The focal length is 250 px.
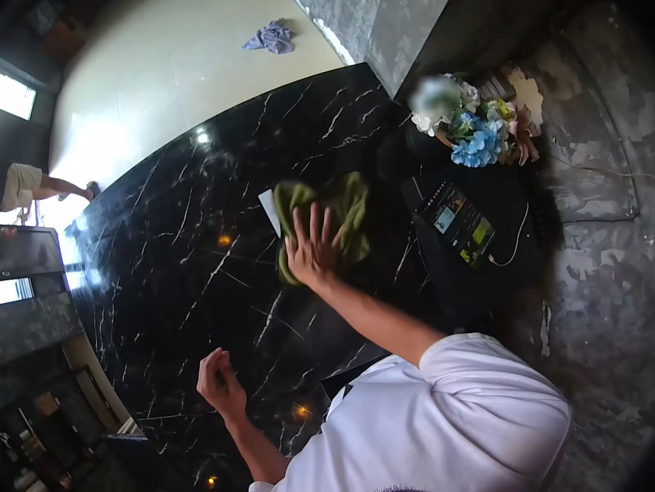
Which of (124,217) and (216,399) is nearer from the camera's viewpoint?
(216,399)

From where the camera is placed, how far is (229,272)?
58.2 cm

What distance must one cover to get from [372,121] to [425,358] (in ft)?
1.856

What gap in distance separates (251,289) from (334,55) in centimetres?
181.0

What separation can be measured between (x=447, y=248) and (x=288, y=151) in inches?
17.14

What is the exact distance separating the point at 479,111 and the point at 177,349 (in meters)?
0.990

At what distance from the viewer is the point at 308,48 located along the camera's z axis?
1.533m

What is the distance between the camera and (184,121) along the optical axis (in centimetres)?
137.0

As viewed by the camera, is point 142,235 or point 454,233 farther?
point 142,235

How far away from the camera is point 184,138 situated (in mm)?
577

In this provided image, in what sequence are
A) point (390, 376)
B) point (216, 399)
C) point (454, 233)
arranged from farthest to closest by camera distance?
point (454, 233), point (390, 376), point (216, 399)

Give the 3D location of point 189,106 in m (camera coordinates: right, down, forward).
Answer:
(-0.973, -1.014, 1.410)

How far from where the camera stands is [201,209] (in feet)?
1.899

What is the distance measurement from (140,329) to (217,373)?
1.406 feet

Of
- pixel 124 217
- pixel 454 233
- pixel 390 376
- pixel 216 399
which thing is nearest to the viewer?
pixel 216 399

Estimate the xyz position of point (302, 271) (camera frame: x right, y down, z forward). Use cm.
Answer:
(-5.4, 5.4, 54.1)

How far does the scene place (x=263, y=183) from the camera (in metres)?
0.581

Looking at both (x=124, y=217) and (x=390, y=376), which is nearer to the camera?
(x=390, y=376)

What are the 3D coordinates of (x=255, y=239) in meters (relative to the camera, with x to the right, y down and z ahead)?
(-0.171, -0.016, 0.582)

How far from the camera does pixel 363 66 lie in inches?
23.93

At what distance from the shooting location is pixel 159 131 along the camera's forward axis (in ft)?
4.414

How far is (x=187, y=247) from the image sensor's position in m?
0.577

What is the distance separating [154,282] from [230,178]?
1.170 ft
